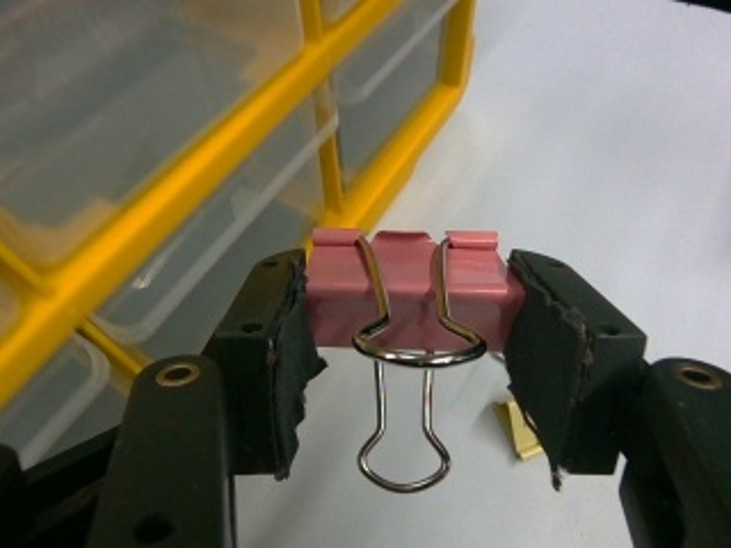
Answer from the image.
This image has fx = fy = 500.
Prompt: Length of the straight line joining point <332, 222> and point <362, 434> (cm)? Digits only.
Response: 10.2

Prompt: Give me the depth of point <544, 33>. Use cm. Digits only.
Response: 36.9

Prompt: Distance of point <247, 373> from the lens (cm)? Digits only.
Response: 7.1

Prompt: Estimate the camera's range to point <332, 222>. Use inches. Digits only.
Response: 9.8

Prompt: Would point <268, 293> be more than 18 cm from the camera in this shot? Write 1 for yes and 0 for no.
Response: 0

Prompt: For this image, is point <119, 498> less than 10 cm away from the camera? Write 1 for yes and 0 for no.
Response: 1

